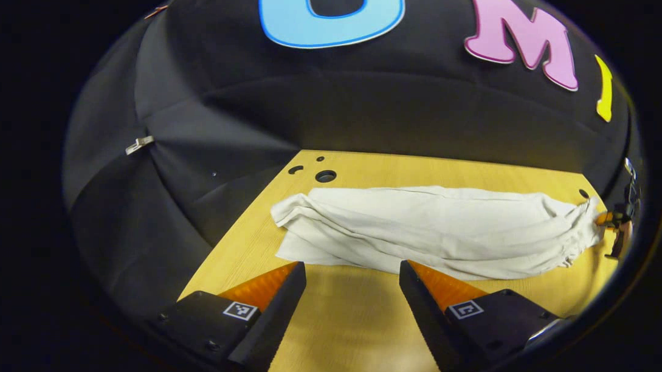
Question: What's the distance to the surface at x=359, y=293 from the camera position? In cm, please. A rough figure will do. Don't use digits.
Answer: Twenty-three centimetres

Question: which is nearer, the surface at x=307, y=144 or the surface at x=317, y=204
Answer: The surface at x=317, y=204

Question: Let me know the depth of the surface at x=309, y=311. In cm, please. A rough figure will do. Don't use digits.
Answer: Twenty-two centimetres

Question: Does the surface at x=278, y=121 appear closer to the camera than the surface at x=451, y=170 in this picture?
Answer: No

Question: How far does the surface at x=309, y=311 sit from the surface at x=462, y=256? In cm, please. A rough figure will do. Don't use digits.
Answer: Twenty-five centimetres

